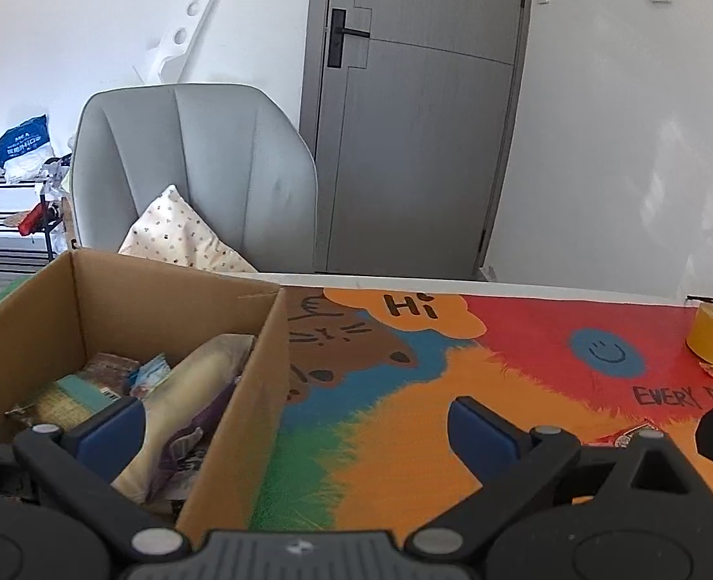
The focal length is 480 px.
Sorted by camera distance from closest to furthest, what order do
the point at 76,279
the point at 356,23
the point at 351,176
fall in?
the point at 76,279 < the point at 356,23 < the point at 351,176

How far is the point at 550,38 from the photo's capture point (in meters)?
1.500

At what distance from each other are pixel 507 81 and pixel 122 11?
61.06 inches

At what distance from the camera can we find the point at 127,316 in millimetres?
296

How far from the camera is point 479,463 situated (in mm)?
122

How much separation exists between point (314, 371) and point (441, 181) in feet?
5.600

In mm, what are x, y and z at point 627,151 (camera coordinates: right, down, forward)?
(769, -378, 1147)

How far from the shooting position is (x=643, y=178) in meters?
1.085

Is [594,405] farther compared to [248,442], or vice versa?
[594,405]

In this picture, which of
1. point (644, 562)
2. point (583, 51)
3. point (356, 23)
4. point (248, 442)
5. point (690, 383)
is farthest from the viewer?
point (356, 23)

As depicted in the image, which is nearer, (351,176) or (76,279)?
(76,279)

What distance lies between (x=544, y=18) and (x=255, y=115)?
1.333 meters

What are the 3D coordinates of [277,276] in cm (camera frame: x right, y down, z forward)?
(-8.5, -1.4, 50.7)

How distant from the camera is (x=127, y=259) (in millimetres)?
281

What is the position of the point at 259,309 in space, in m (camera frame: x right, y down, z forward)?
(-0.058, 0.012, 0.283)

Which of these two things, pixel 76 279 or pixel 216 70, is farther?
pixel 216 70

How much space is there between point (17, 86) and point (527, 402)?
6.963 feet

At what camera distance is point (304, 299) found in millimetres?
473

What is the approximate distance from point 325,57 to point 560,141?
2.975 feet

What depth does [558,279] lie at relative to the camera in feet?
4.976

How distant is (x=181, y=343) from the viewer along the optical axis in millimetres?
300

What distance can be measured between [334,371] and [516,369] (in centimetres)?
16.6

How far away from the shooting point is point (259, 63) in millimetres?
1629
